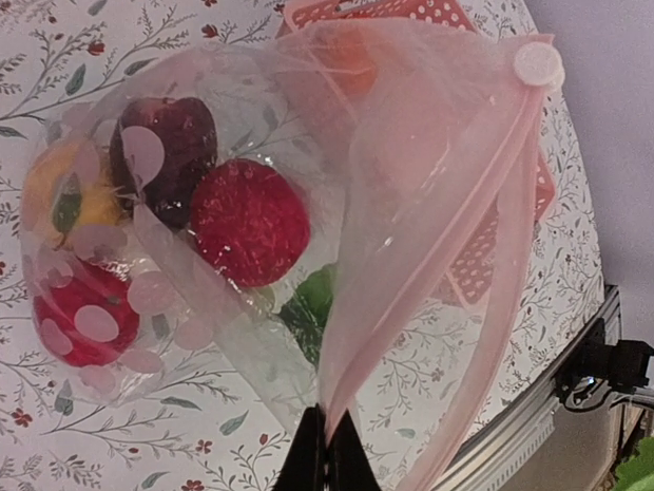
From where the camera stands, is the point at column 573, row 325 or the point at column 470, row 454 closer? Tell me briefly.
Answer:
the point at column 470, row 454
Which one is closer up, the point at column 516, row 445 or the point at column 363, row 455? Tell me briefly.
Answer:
Closer: the point at column 363, row 455
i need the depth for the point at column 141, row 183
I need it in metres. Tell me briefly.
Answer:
About 0.200 metres from the camera.
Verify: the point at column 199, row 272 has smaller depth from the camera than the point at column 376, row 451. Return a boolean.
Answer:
True
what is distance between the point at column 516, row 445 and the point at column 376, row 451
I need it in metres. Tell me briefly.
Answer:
It comes to 0.275 metres.
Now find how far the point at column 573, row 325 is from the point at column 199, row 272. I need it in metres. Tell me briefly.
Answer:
Estimated: 0.604 metres.
